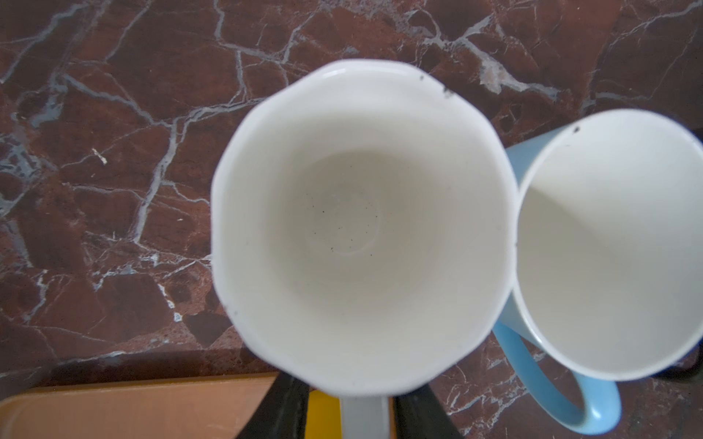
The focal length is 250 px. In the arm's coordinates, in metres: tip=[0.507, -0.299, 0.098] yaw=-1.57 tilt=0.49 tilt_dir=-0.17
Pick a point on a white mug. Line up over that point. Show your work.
White mug: at (606, 299)
Going straight down, the gripper lands at: (348, 361)
Error right in the picture ~ 0.107 m
Error up in the picture ~ 0.019 m
Picture right, in the arm's axes = (cos(yaw), sin(yaw)) = (cos(-1.57), sin(-1.57)) = (0.001, -1.000)
Picture up, in the arm's axes = (-sin(yaw), cos(yaw)) = (1.000, 0.001)
Move = error right * picture right + error up * picture up = 0.107 * (0.001, -1.000) + 0.019 * (1.000, 0.001) = (0.019, -0.107) m
Target = tip + move = (0.507, -0.299) + (0.019, -0.107) = (0.526, -0.406) m
Distance to move = sqrt(0.019**2 + (-0.107)**2) = 0.109 m
Lined up already (within 0.02 m)? 0.109 >= 0.02, so no
